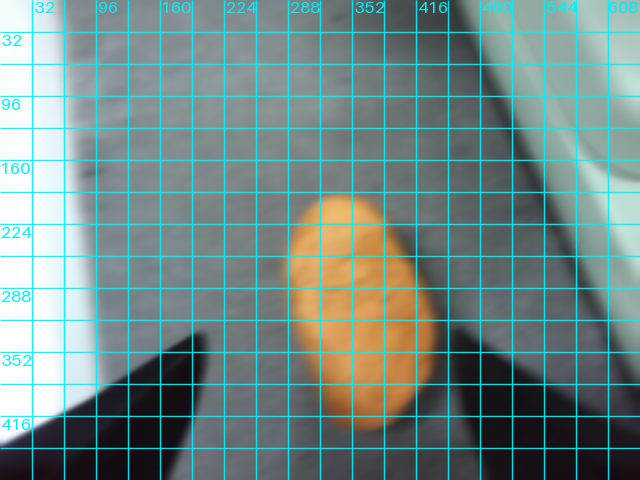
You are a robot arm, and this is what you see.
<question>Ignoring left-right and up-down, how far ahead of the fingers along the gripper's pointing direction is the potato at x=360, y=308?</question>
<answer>approximately 3.6 centimeters</answer>
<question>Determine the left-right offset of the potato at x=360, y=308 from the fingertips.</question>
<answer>right 1.1 centimeters</answer>
